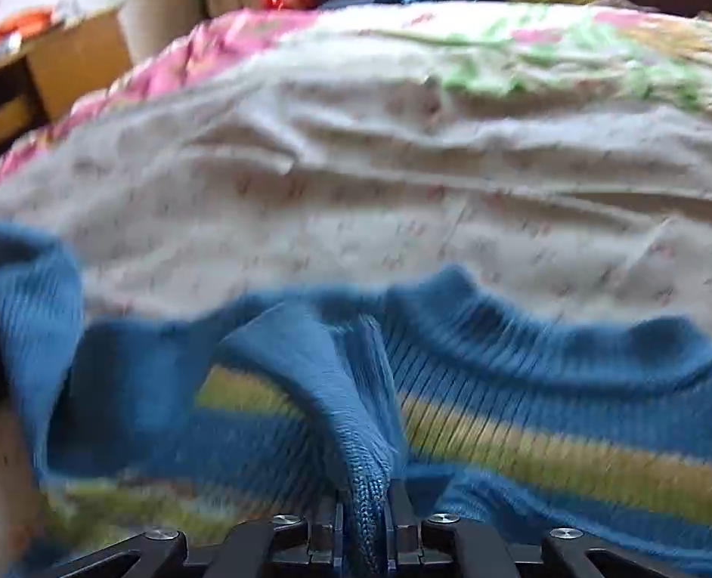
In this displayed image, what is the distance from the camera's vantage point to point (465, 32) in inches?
32.73

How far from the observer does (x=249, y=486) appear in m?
0.217

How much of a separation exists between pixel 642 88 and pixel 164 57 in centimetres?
94.5

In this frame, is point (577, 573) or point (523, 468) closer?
point (577, 573)

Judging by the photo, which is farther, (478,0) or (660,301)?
(478,0)

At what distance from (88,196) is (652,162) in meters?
0.498

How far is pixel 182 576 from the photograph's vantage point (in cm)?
7.7

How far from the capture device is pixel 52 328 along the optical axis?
30.0 centimetres

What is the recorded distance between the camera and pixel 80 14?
1.352 metres

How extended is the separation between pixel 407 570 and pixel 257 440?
160 millimetres

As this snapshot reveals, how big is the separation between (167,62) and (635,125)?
3.032ft

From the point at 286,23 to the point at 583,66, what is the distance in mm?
760

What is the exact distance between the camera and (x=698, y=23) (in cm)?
82.2

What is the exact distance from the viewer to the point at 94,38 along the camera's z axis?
134.4 centimetres

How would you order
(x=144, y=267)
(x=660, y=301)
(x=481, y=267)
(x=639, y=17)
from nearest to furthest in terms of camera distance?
(x=660, y=301) → (x=481, y=267) → (x=144, y=267) → (x=639, y=17)

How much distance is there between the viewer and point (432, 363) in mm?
241

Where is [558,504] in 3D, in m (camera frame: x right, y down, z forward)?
(0.072, 0.074, 0.179)

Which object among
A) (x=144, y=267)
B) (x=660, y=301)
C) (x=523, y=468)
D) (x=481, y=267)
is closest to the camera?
(x=523, y=468)

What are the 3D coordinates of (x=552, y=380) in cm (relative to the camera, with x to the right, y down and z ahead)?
(8.0, 3.6, 21.8)

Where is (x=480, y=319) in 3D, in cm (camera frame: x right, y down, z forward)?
(5.5, 1.3, 24.8)

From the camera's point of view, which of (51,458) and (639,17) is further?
(639,17)

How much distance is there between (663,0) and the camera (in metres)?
1.542

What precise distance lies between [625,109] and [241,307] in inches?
15.60
